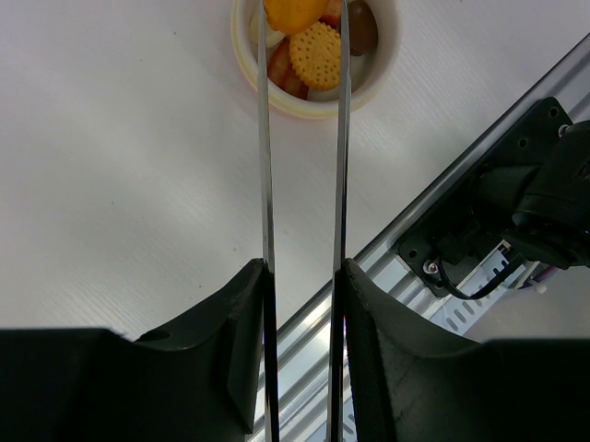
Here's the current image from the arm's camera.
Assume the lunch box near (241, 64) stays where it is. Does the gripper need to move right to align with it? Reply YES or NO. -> NO.
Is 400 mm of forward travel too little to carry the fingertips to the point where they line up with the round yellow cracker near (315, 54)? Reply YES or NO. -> NO.
